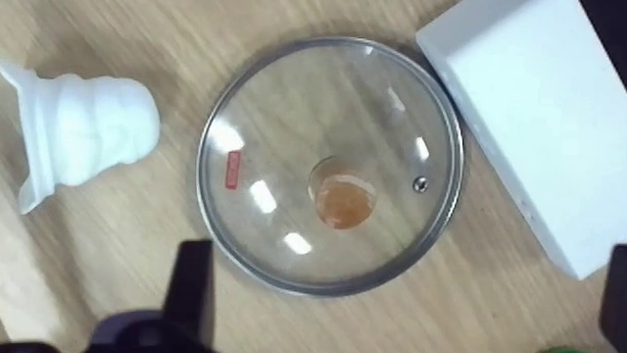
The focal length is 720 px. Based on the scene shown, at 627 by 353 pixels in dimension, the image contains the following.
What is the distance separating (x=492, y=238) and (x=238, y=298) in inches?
7.16

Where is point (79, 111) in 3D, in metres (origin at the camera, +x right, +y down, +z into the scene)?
(-0.126, -0.035, 0.383)

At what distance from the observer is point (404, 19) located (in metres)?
0.454

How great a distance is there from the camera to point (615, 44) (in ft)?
3.882

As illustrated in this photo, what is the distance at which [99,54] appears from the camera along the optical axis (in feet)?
1.422

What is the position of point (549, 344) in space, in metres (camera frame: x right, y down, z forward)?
(0.174, 0.125, 0.541)

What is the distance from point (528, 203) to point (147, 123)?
9.35 inches

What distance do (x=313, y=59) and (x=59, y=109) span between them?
0.517 ft

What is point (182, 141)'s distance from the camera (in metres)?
0.459

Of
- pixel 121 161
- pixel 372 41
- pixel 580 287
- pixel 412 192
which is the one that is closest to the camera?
pixel 121 161

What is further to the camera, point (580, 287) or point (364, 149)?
point (580, 287)

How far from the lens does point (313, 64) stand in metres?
0.451

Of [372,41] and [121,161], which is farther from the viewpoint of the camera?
[372,41]

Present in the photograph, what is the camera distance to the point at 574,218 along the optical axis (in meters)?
0.436

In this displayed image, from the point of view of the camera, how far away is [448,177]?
0.484 metres

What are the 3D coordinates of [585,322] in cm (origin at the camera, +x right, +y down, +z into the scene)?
(20.1, 10.8, 54.1)

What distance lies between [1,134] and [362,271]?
25.2 centimetres

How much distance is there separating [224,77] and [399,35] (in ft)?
0.371

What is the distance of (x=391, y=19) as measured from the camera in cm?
45.3

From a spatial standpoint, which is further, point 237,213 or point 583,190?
point 237,213

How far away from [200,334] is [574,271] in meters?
0.380

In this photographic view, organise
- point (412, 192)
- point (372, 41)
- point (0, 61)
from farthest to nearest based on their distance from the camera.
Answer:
point (412, 192) > point (372, 41) > point (0, 61)

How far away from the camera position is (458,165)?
47.8cm
